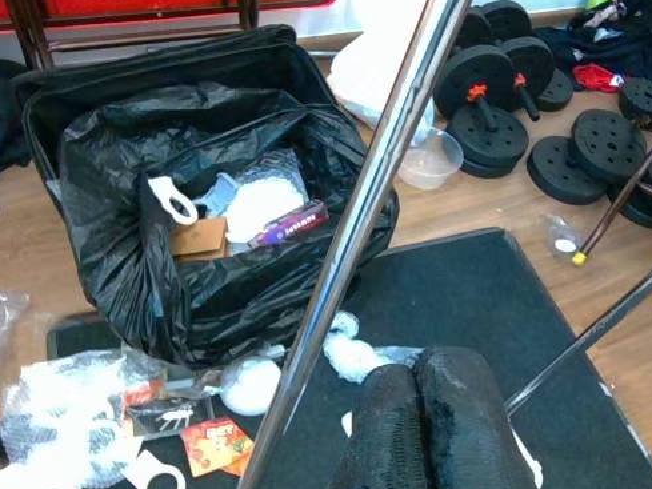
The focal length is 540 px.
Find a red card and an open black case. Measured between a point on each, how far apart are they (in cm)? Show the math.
Red card: pixel (208, 439), depth ≈ 75.6 cm
Open black case: pixel (155, 56), depth ≈ 75.6 cm
Offset across the image ≈ 55.0 cm
Depth offset = 75.6 - 75.6 = 0.0 cm
Total distance = √(offset across the image² + depth offset²) = √(55.0² + 0.0²) = 55.0 cm
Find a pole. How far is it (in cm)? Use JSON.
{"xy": [342, 252], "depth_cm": 21.1}
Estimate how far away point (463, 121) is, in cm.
120.3
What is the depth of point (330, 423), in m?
0.81
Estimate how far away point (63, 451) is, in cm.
68.6
